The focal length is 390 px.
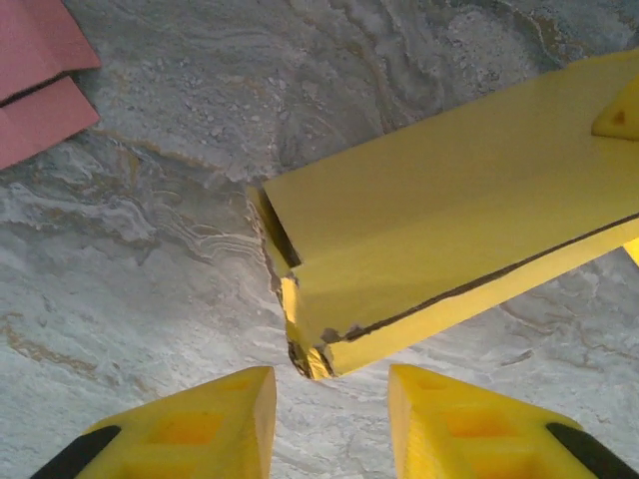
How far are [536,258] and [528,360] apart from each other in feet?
0.756

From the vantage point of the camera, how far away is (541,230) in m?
0.083

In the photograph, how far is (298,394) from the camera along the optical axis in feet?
0.811

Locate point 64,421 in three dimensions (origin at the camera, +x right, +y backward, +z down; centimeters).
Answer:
(-15.4, -22.9, 10.7)

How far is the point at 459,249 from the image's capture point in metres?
0.085

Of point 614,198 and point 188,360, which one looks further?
point 188,360

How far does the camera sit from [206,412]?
0.231 ft

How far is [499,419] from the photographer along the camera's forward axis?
0.221 ft

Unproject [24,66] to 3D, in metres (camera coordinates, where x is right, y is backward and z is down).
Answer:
(-0.138, -0.178, -0.080)

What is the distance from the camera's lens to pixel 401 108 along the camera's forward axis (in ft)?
0.753

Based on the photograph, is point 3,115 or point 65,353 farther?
point 65,353

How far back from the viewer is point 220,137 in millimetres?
218

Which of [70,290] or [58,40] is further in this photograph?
[70,290]

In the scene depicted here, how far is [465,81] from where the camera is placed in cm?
23.2

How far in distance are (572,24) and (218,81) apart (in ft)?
0.707

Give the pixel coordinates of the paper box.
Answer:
(449, 230)

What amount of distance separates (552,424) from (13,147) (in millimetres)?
243
